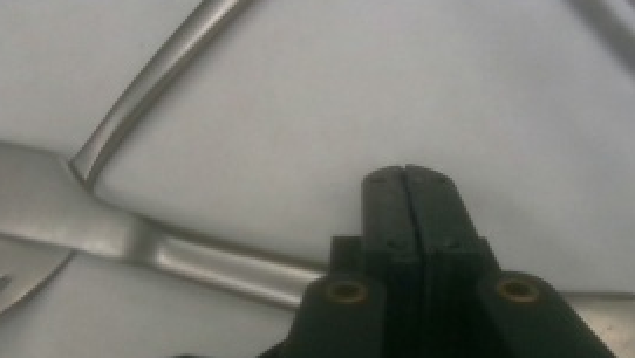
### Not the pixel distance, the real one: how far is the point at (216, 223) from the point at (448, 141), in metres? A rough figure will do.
0.06 metres

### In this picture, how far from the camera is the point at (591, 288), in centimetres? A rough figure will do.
11 centimetres

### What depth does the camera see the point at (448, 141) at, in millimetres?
118 millimetres

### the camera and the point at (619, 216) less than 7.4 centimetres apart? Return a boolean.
false

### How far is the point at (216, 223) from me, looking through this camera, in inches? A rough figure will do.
5 inches

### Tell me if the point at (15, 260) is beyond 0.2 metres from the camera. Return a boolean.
false

